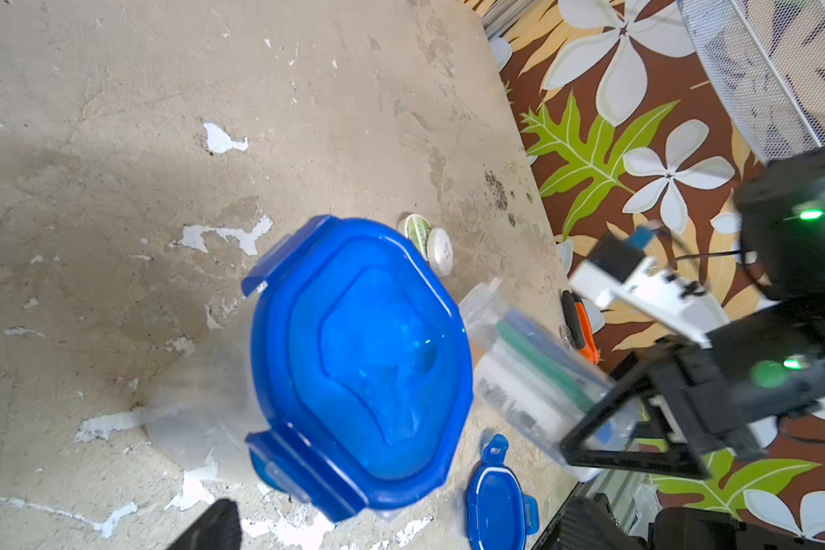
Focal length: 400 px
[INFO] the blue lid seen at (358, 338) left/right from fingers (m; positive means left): 0.015
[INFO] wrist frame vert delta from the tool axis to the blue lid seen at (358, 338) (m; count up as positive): 0.024
